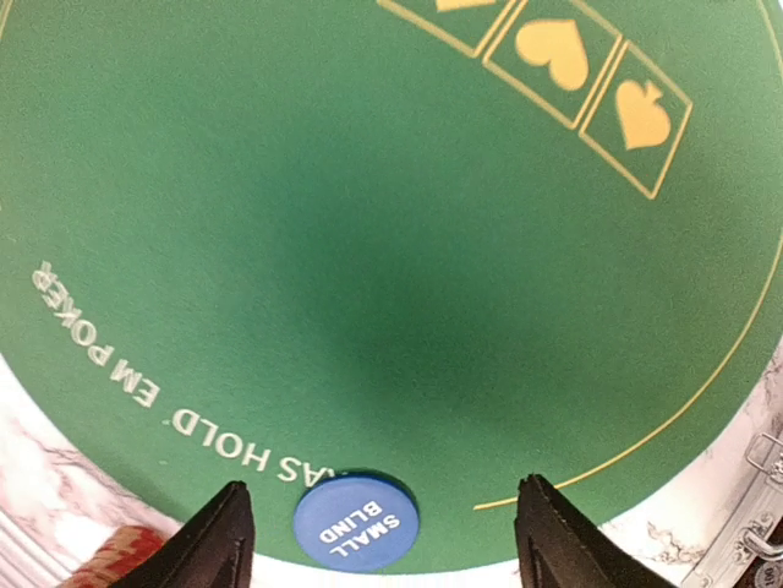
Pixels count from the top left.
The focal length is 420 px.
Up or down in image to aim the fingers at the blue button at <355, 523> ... Down.
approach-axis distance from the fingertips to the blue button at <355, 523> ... 3cm.
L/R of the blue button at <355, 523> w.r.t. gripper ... Left.
